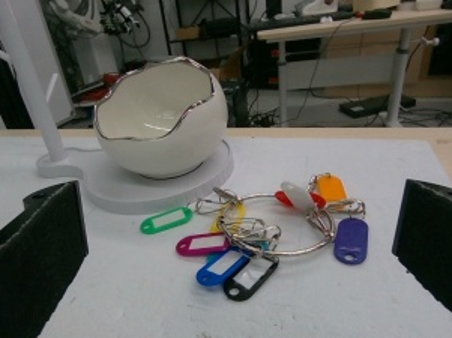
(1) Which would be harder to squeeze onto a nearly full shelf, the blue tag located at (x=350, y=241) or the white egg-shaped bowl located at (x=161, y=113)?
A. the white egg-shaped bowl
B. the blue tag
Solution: A.
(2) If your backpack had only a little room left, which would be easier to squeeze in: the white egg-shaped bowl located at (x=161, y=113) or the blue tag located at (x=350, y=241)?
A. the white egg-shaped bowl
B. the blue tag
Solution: B.
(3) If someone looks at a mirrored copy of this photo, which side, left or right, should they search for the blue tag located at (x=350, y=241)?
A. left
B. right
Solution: A.
